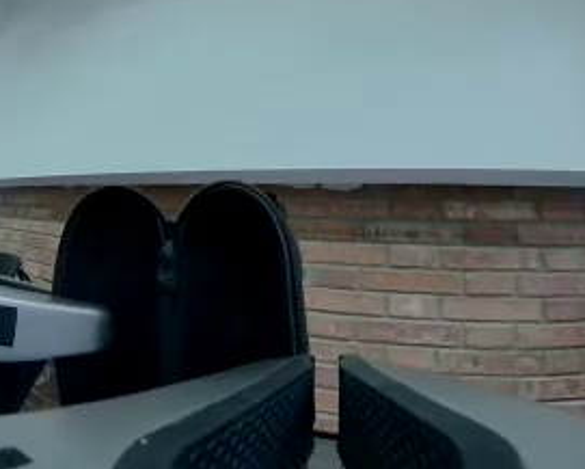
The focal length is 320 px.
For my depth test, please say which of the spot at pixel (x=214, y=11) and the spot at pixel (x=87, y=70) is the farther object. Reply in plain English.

The spot at pixel (x=87, y=70) is more distant.

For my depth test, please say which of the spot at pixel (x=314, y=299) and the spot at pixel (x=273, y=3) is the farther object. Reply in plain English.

The spot at pixel (x=273, y=3) is more distant.

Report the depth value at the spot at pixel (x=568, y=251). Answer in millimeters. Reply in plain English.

I'd estimate 618 mm.

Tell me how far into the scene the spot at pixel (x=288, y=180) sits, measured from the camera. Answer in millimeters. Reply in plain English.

It's 832 mm away.

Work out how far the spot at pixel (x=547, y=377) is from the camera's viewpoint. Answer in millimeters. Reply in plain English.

Maybe 583 mm.

